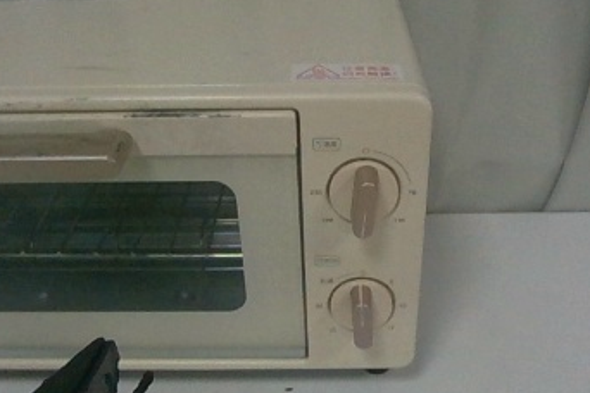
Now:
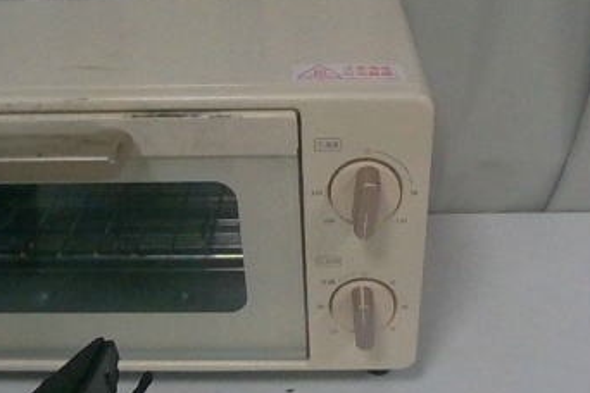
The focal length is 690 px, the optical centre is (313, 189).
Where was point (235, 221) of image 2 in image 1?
[234, 220]
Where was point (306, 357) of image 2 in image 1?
[305, 356]
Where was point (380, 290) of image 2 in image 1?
[378, 289]
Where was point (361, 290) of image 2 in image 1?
[359, 289]
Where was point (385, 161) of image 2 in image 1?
[384, 160]
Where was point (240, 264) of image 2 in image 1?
[239, 263]
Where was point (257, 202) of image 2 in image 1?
[257, 201]
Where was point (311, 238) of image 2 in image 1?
[310, 237]
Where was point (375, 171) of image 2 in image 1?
[373, 170]
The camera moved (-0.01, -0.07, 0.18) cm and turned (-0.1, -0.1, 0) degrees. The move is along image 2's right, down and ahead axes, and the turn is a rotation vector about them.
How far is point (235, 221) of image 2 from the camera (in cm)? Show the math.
Match in image 1: (234, 220)
Lens distortion: small
Corrected for the turn = (234, 220) rotated by (0.1, 0.1, 0) degrees = (235, 219)
Parallax in y = 219 - 221 = -2 px, too small to triangulate
Depth by eye ≈ 35.9 cm
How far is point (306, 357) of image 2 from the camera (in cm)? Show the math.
Match in image 1: (305, 356)
Lens distortion: small
Corrected for the turn = (305, 356) rotated by (0.1, 0.1, 0) degrees = (306, 355)
Parallax in y = 355 - 357 = -2 px, too small to triangulate
Depth by eye ≈ 40.9 cm
